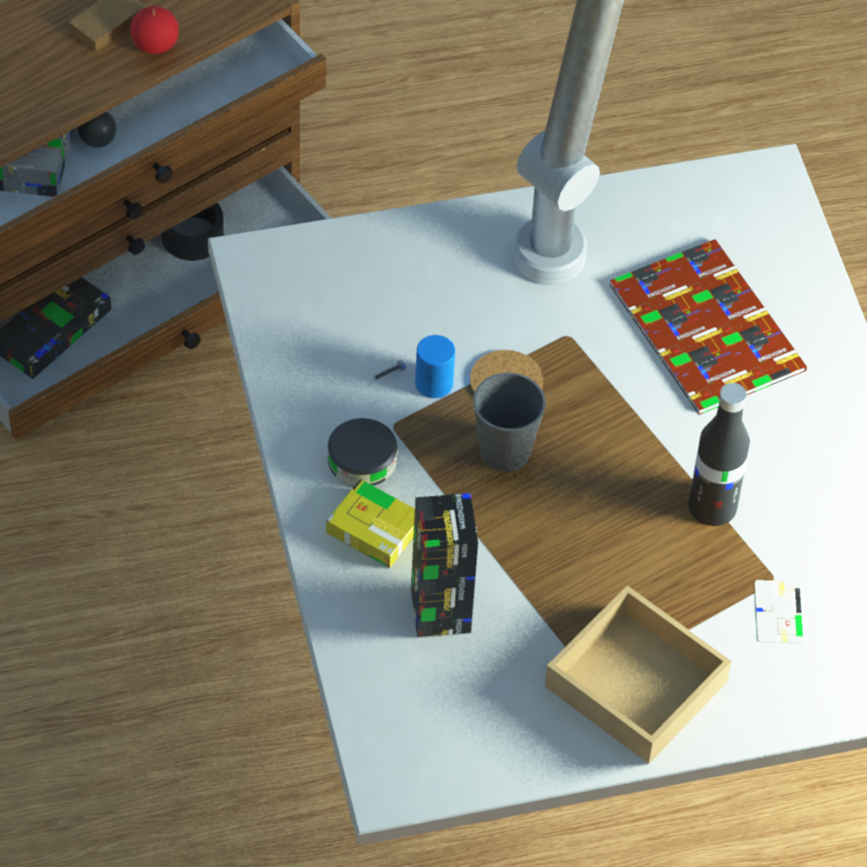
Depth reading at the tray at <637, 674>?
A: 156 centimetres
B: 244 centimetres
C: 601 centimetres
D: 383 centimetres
D
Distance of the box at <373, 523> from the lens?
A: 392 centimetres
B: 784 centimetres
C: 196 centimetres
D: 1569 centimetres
A
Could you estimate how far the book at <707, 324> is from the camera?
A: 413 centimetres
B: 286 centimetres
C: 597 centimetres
A
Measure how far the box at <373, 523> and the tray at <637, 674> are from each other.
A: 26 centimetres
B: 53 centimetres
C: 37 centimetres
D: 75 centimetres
C
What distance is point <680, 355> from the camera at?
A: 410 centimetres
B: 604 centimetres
A
